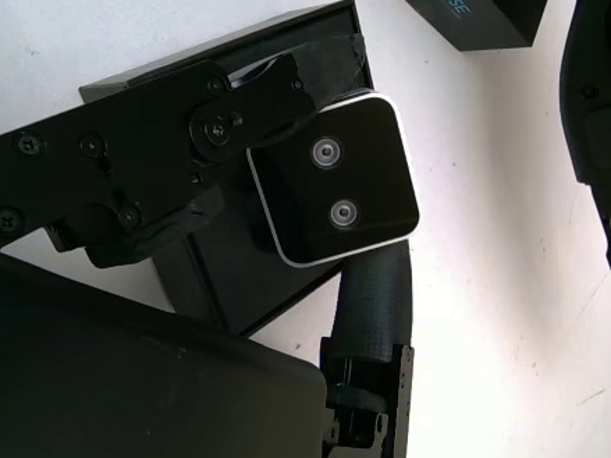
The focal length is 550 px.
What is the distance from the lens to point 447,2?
23.2 centimetres

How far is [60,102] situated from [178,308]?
7.7 cm

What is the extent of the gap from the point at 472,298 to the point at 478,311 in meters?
0.012

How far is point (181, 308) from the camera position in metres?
0.187

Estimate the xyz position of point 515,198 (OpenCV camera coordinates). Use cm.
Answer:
(12.6, -1.8, 33.3)

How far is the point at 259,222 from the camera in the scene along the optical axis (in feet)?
0.557

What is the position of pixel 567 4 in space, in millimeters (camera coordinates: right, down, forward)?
(158, -135, 333)

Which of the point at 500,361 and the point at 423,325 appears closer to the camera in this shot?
the point at 423,325

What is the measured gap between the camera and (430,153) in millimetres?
275

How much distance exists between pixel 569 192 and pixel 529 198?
52 millimetres

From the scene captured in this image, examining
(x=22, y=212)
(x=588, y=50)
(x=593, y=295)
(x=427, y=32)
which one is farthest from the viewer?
(x=593, y=295)

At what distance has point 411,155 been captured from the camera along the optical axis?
266 mm

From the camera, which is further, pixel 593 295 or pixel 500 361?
pixel 593 295

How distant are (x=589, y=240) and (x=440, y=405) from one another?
0.181 m

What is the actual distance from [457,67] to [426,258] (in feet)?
0.321

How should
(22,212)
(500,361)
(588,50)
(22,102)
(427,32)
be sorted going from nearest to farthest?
(22,212), (22,102), (588,50), (427,32), (500,361)

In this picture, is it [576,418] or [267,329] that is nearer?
[267,329]

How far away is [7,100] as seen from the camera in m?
0.152

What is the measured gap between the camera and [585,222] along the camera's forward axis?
398 mm

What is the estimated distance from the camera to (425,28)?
0.256 metres

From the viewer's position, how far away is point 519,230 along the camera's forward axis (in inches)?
13.50

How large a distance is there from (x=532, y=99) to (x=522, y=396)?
20.2 cm

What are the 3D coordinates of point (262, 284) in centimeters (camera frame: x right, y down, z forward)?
(-1.4, 1.8, 17.5)
